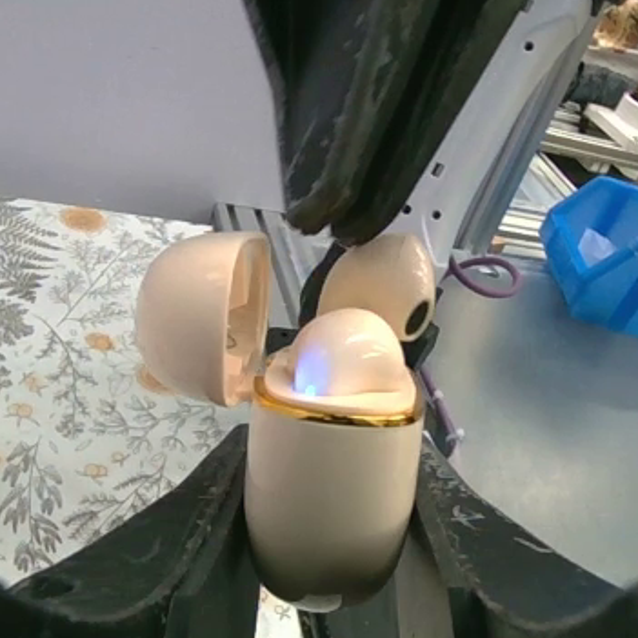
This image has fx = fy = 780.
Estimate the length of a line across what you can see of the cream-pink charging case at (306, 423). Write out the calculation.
Actual size ≈ 4.9 cm
Edge pixels: (206, 235), (387, 575)
Size in pixels = √((387 - 206)² + (575 - 235)²) = 385 px
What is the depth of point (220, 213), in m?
0.80
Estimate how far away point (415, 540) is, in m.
0.10
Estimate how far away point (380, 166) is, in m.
0.12
